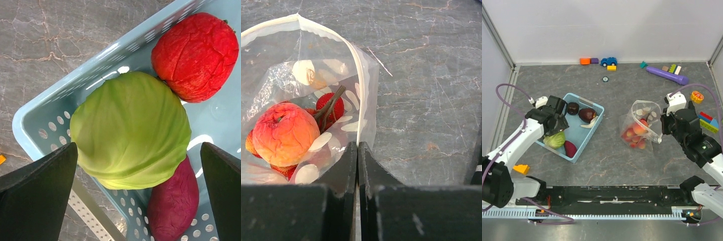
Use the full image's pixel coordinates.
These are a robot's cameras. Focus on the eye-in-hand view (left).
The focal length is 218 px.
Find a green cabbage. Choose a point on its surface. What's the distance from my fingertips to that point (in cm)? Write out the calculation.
Where the fingertips would meet: pixel (138, 148), depth ≈ 14.9 cm
Green cabbage: pixel (131, 130), depth ≈ 14.4 cm
Forward = object depth - fingertip depth = 14.4 - 14.9 = -0.5 cm
Right of the fingertips ≈ -0.5 cm
Down from the fingertips ≈ -1.2 cm
Total distance = √(forward² + right² + down²) = √((-0.5)² + (-0.5)² + (-1.2)²) = 1.4 cm
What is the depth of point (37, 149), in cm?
15.5
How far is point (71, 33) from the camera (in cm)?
20.9
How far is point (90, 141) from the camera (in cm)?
14.9
